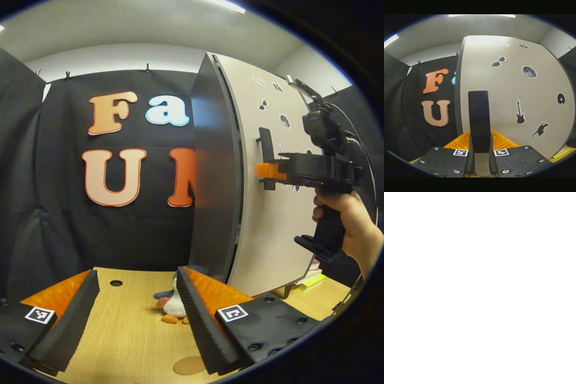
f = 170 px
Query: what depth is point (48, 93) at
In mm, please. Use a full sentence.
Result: The range from the camera to point (48, 93) is 601 millimetres.
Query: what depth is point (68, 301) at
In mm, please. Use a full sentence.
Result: The range from the camera to point (68, 301) is 65 millimetres.
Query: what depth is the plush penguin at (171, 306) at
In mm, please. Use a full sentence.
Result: The range from the camera to the plush penguin at (171, 306) is 414 millimetres.
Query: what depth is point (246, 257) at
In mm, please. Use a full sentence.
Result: The range from the camera to point (246, 257) is 390 millimetres.
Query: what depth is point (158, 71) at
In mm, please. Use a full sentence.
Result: The range from the camera to point (158, 71) is 844 millimetres.
